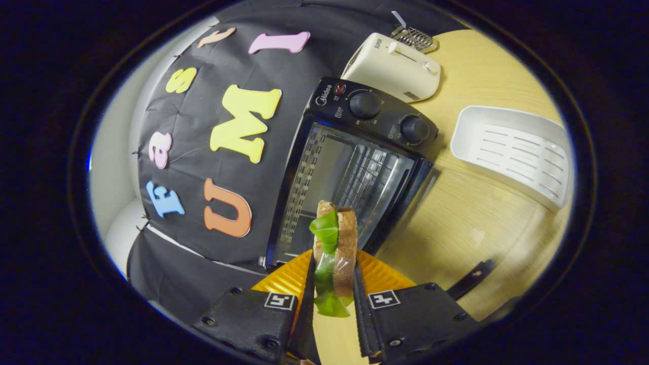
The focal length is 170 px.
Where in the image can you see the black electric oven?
(354, 167)

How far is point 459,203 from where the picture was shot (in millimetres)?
144

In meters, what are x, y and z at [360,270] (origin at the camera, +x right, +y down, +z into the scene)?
(0.024, 0.065, 0.095)

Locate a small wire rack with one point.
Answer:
[412, 36]

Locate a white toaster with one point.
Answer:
(393, 66)

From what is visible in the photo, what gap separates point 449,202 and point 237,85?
83.9 centimetres

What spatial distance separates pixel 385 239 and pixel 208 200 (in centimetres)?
82.2

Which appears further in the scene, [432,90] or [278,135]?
[278,135]

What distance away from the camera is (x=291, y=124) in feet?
1.948

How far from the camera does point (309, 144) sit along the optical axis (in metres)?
0.180

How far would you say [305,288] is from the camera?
0.256 feet

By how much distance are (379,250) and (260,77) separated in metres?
0.797

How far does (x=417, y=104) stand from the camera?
254 millimetres

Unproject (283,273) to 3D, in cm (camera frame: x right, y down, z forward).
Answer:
(-2.9, 6.7, 9.5)

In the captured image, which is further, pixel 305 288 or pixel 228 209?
pixel 228 209

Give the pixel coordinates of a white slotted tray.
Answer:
(512, 151)

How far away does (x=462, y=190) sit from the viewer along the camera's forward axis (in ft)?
0.475

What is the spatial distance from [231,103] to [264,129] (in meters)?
0.226

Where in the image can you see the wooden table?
(487, 76)

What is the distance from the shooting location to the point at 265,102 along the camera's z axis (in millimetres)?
551

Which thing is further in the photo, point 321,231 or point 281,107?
point 281,107

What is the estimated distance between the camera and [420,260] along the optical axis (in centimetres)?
17.0
